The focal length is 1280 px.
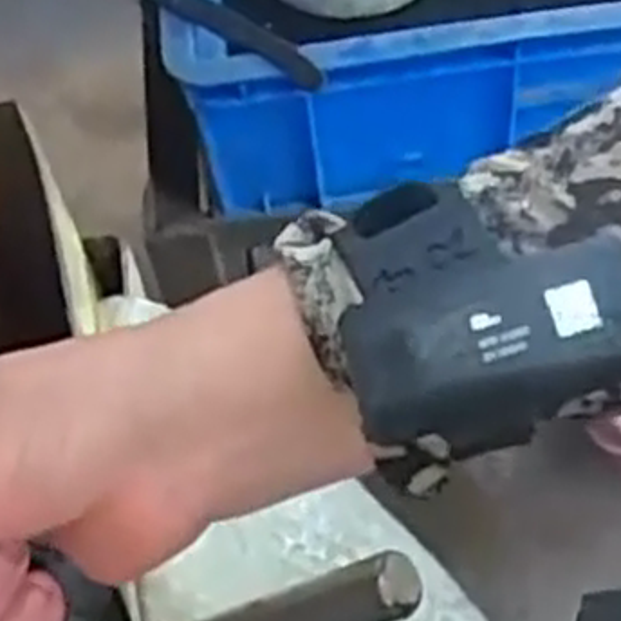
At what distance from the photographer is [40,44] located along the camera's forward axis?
1668mm

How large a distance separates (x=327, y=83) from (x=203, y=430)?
1.229 feet

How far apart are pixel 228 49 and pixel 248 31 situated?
1.4cm

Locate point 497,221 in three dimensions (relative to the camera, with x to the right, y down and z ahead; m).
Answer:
(0.048, -0.023, 0.324)

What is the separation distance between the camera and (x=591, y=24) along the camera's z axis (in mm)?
637

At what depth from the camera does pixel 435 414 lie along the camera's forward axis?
0.28m

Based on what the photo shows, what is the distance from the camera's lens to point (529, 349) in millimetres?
282

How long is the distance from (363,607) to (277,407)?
0.08 m

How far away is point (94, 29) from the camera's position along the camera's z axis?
1.67m

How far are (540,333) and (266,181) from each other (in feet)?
1.57

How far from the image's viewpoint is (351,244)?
0.33 metres

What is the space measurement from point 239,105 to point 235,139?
0.06 metres

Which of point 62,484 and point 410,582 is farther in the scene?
point 410,582

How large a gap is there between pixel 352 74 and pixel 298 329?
1.186 ft

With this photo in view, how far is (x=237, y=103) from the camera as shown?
65.7 cm

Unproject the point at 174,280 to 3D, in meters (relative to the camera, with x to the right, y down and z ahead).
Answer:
(-0.081, -0.018, 0.761)

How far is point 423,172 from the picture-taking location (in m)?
0.75

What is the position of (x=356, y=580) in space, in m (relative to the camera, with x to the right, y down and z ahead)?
(0.013, 0.077, 0.373)

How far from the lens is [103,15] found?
1.68 m
